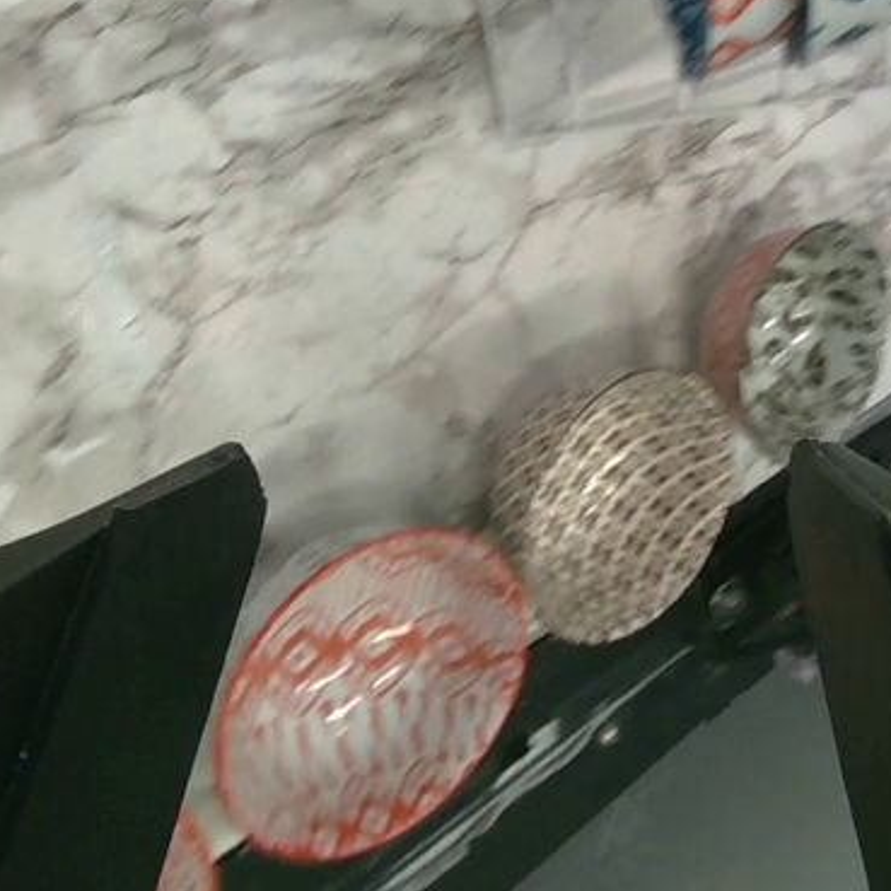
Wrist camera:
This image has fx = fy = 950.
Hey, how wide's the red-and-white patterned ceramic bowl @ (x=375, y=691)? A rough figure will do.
Roughly 118 mm.
